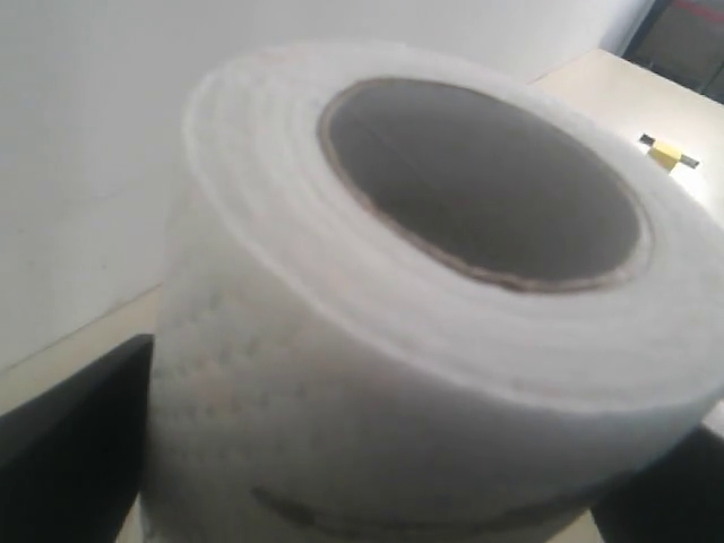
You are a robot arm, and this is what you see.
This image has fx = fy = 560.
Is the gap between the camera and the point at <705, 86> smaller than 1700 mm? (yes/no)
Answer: no
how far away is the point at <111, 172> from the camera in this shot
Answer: In this image, the depth of the point at <111, 172> is roughly 460 mm.
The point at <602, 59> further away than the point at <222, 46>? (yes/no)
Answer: yes
